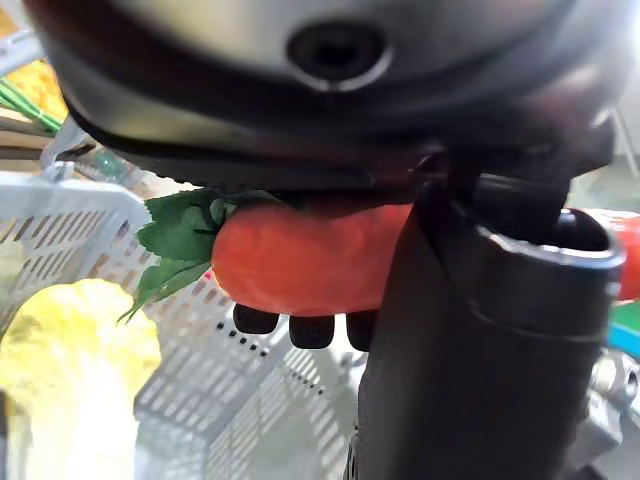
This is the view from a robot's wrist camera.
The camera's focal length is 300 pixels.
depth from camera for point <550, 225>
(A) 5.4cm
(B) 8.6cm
A
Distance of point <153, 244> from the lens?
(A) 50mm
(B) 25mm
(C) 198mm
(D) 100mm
D
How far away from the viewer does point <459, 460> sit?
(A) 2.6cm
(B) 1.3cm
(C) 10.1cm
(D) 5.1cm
D
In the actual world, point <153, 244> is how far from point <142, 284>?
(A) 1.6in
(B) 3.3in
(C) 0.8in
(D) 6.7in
A
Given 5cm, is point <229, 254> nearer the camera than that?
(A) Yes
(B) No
B
